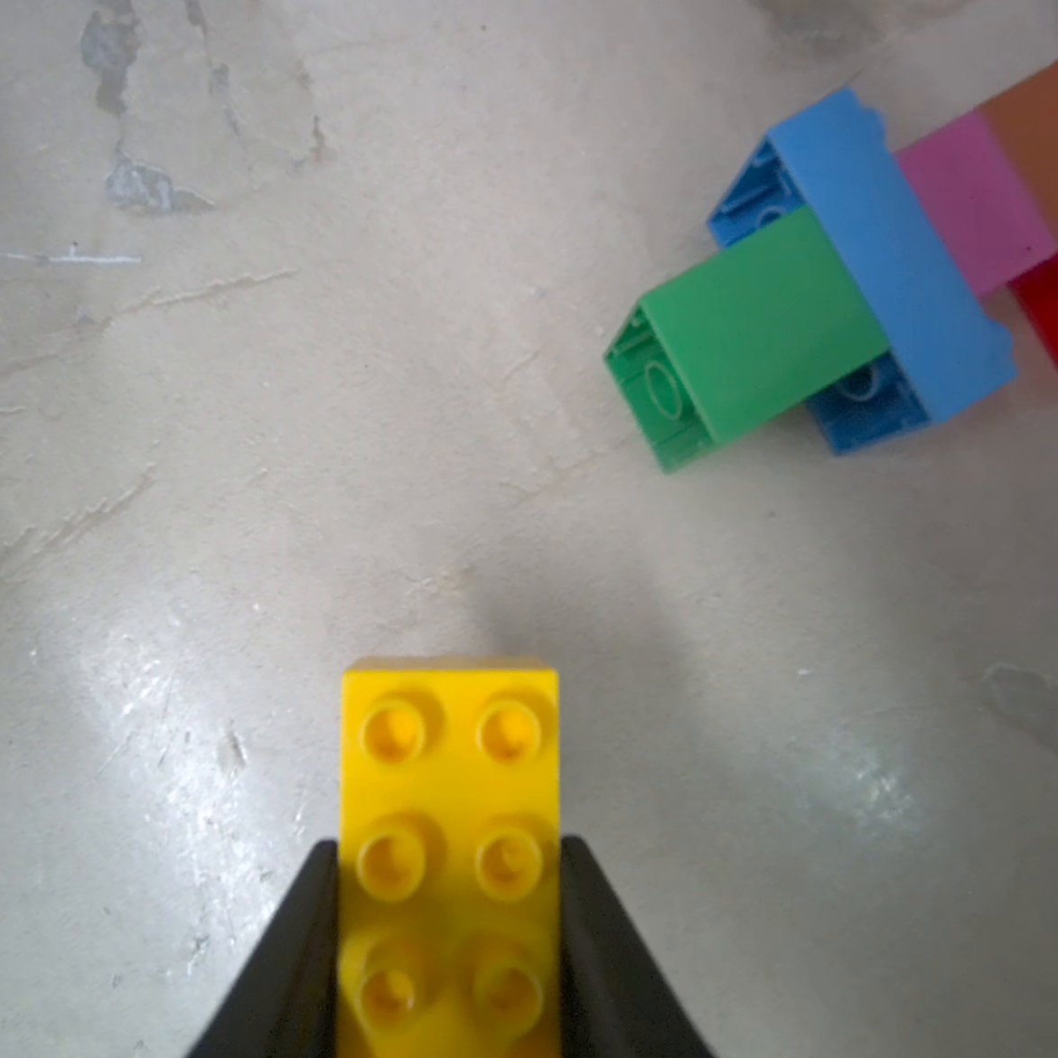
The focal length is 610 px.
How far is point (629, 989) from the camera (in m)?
0.066
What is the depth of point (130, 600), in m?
0.149
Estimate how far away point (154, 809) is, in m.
0.145
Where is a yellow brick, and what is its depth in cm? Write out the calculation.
Location: (446, 969)
Edge pixels: (341, 871), (557, 871)
Span in the image = 557 - 341 = 216 px
Real span ~ 3.0 cm
Depth = focal length * real span / span in the image = 610 * 3.0 / 216 = 8.5 cm
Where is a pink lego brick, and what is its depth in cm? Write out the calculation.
Location: (970, 190)
Edge pixels: (935, 131), (1021, 274)
Span in the image = sqrt((1021 - 935)**2 + (274 - 131)**2) = 167 px
Real span ~ 3.2 cm
Depth = focal length * real span / span in the image = 610 * 3.2 / 167 = 11.7 cm
